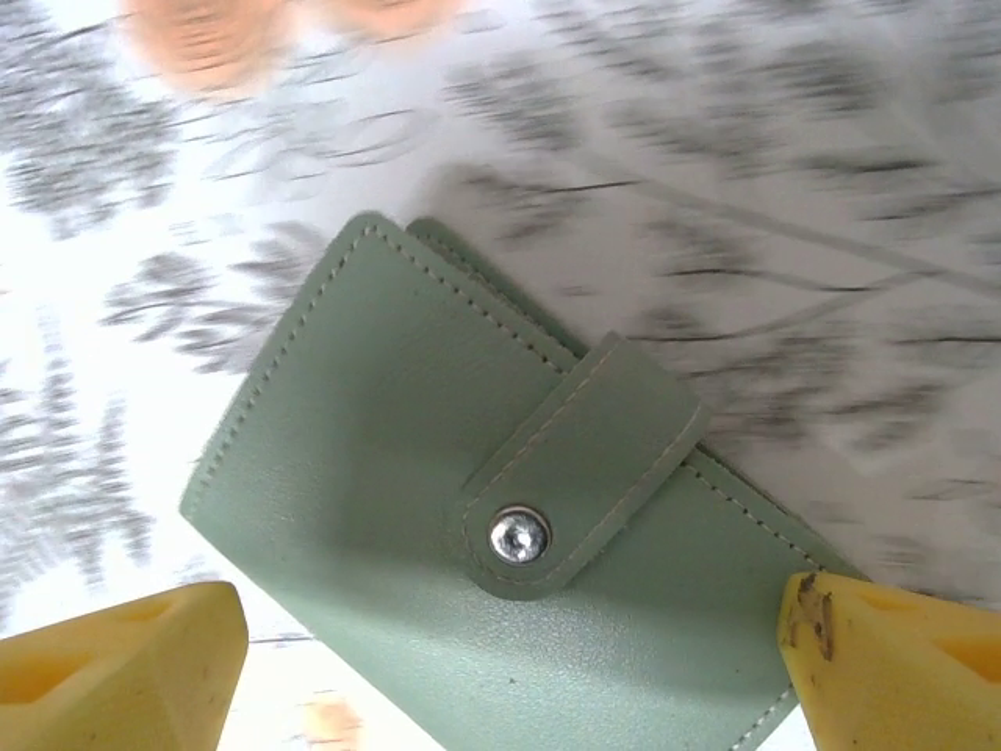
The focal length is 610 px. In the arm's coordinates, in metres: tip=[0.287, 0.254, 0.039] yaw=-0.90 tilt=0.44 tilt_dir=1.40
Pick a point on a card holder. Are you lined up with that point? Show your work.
Card holder: at (480, 499)
Where the gripper would land: (519, 597)
Offset right in the picture ≈ -0.007 m
Offset up in the picture ≈ 0.016 m
Picture right, in the arm's axes = (cos(yaw), sin(yaw)) = (cos(-0.90), sin(-0.90)) = (0.622, -0.783)
Picture up, in the arm's axes = (-sin(yaw), cos(yaw)) = (0.783, 0.622)
Move = offset right × picture right + offset up × picture up = -0.007 × (0.622, -0.783) + 0.016 × (0.783, 0.622) = (0.008, 0.015) m
Goal = tip + move = (0.287, 0.254) + (0.008, 0.015) = (0.295, 0.269) m
Length of the move = √(0.008² + 0.015²) = 0.017 m
Lined up (within 0.02 m)? 0.017 < 0.02, so yes
